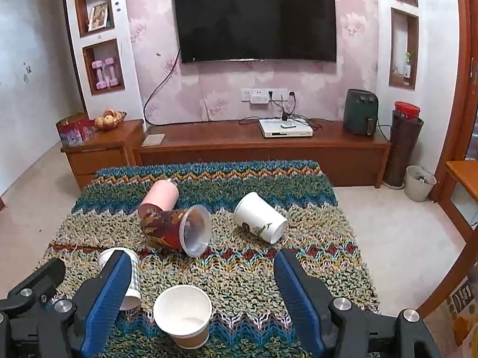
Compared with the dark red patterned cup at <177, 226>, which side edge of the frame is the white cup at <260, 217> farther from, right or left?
Left
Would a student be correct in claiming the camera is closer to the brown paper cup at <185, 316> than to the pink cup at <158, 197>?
Yes
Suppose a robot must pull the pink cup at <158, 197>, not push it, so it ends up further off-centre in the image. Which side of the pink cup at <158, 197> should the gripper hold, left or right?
Left
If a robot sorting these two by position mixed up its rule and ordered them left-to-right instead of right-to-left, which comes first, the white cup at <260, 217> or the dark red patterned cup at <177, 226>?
The dark red patterned cup
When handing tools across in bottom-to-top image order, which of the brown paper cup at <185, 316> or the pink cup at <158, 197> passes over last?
The pink cup
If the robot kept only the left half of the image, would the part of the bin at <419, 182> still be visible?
No
